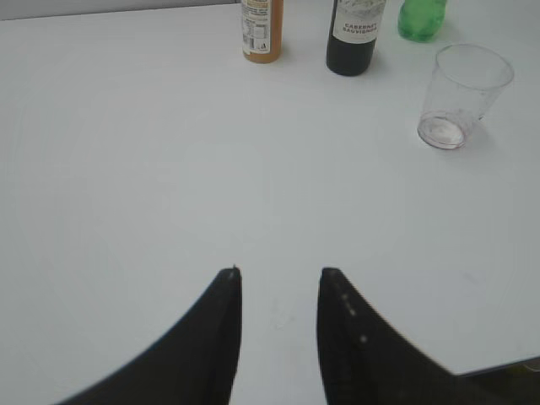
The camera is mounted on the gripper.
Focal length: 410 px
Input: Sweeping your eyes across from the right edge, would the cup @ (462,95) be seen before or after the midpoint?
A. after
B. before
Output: B.
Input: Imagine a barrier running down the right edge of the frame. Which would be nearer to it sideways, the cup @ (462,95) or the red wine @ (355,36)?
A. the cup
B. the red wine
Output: A.
